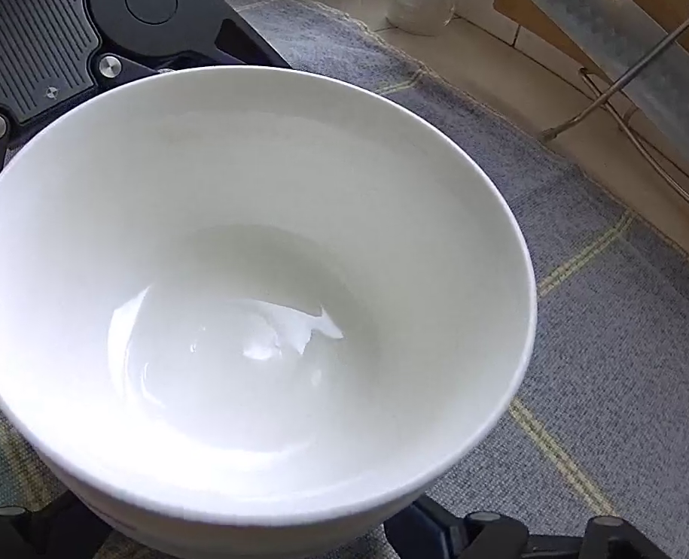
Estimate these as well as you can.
* **pixel <611, 83> depth (from camera):** 29.1 cm
* **pixel <382, 132> depth:** 12.8 cm
* **pixel <565, 214> distance from lens:** 28.2 cm
* **range pixel <266, 176> to pixel <611, 487>:** 16.4 cm
* **depth offset pixel <611, 487> relative to pixel <269, 255>:** 4.5 cm
* **pixel <266, 176> observed depth:** 13.4 cm
* **pixel <640, 138> range from camera:** 36.3 cm
* **pixel <565, 214> distance from pixel <269, 255>:** 20.0 cm
